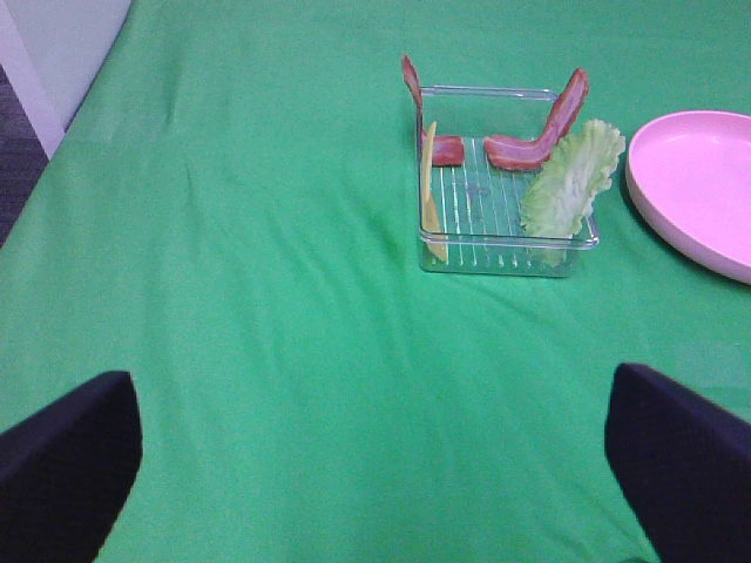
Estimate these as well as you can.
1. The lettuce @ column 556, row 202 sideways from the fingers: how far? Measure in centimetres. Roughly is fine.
right by 15 centimeters
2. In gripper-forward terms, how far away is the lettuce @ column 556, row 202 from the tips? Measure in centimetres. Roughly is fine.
approximately 35 centimeters
